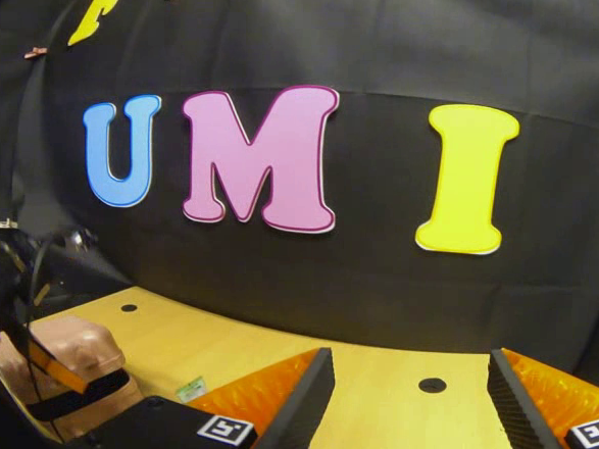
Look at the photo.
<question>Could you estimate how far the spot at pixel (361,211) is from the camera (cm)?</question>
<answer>59.1 cm.</answer>
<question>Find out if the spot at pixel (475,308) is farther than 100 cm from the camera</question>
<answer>Nope.</answer>
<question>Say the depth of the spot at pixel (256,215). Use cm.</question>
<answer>66.8 cm.</answer>
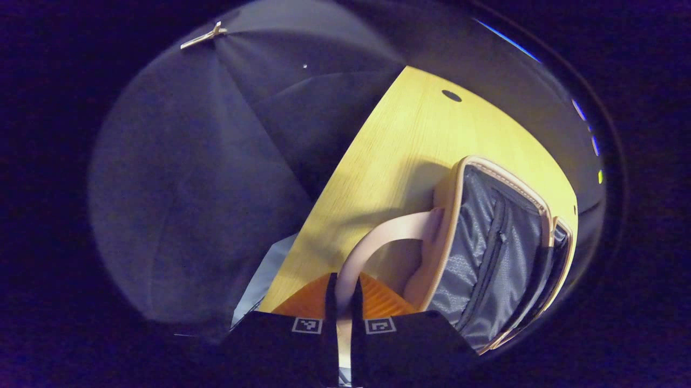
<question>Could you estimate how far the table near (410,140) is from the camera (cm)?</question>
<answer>21.4 cm.</answer>
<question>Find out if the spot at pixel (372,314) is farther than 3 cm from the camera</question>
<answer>Yep.</answer>
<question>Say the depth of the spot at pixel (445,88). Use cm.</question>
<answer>29.1 cm.</answer>
